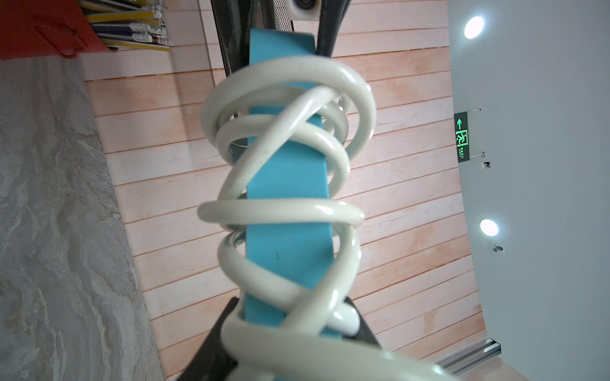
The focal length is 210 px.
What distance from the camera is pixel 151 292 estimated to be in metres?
0.480

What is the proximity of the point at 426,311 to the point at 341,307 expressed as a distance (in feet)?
2.591

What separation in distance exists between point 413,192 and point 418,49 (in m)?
0.407

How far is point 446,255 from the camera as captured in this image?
2.261 feet

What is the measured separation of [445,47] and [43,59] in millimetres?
956

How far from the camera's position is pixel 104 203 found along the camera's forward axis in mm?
374

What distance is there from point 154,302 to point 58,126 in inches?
14.52

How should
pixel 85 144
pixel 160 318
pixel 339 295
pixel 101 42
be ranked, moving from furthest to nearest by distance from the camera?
pixel 160 318 > pixel 85 144 > pixel 101 42 > pixel 339 295

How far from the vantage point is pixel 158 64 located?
1.538ft

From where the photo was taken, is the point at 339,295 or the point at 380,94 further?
the point at 380,94

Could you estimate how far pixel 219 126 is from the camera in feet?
0.301

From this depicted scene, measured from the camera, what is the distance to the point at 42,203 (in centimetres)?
26.0

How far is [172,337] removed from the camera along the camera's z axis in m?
0.491

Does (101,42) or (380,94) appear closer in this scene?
(101,42)

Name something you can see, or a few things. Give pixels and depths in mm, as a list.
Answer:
- power strip (287, 185): 80 mm

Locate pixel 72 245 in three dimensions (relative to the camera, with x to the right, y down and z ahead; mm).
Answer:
(-301, 74, 291)

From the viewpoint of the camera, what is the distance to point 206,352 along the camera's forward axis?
66 millimetres

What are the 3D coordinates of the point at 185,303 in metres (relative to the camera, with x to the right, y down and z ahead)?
(-0.251, 0.252, 0.500)
